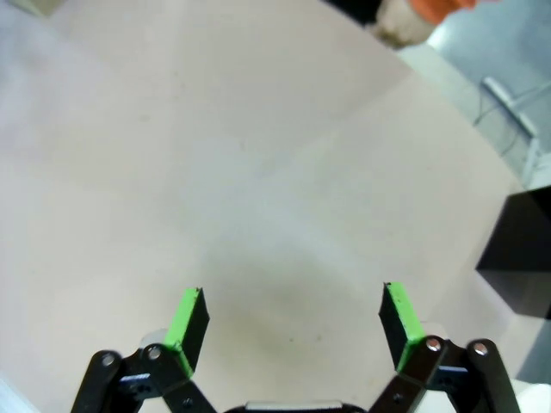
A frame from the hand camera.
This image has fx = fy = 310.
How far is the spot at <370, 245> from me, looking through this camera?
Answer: Approximately 297 mm.
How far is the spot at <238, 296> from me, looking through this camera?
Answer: Approximately 278 mm.
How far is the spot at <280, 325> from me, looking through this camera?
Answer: Approximately 280 mm.
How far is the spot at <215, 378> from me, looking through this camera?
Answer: Approximately 268 mm.
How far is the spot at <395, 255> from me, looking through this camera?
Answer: Approximately 299 mm.
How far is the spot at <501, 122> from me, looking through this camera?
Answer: Approximately 1290 mm.
